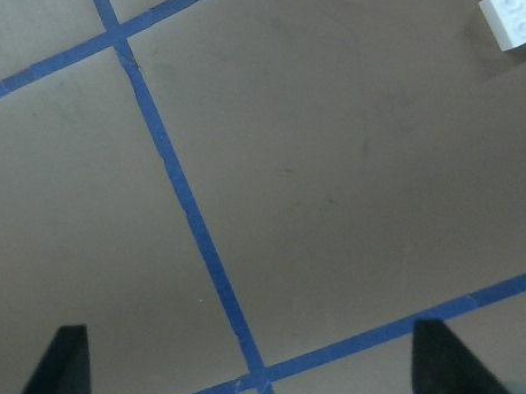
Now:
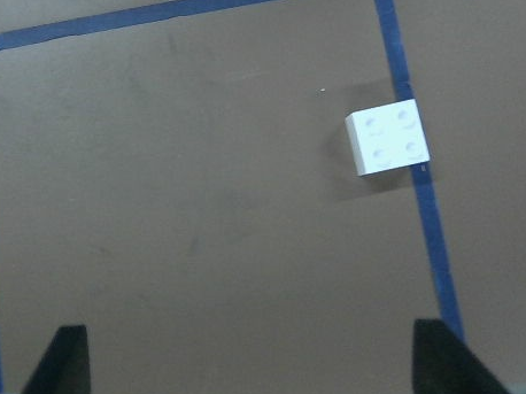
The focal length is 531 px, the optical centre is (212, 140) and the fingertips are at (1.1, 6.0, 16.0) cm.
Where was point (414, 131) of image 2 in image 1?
out of view
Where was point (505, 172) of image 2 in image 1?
out of view
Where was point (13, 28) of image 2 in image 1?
[157, 2]
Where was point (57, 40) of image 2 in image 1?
[199, 2]
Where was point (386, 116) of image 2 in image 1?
out of view
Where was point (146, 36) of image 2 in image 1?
out of view
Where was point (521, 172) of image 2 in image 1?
out of view
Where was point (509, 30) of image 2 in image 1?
out of view
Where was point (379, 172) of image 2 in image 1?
[525, 43]
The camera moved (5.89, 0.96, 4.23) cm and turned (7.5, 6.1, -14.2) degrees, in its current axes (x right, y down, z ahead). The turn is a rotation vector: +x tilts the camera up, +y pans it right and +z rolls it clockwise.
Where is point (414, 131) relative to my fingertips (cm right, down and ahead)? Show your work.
Same point in image 1: out of view, so can't triangulate
Depth by eye ~ 26.6 cm
Right of the camera = (x - centre x) * depth / focal length = (414 - 212) * 26.6 / 531 = 10.1 cm
Down from the camera = (y - centre y) * depth / focal length = (131 - 140) * 26.6 / 531 = -0.5 cm
From the fingertips = (right, down, depth) - fingertips = (10.1, -0.5, 26.6) - (1.1, 6.0, 16.0) = (9.0, -6.5, 10.6) cm
Is that point where the fingertips would close? no
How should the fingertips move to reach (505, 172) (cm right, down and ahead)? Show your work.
Same point in image 1: out of view, so can't triangulate
Depth by eye ~ 28.2 cm
Right of the camera = (x - centre x) * depth / focal length = (505 - 212) * 28.2 / 531 = 15.6 cm
Down from the camera = (y - centre y) * depth / focal length = (172 - 140) * 28.2 / 531 = 1.7 cm
From the fingertips = (right, down, depth) - fingertips = (15.6, 1.7, 28.2) - (1.1, 6.0, 16.0) = (14.5, -4.3, 12.2) cm
Is that point where the fingertips would close? no
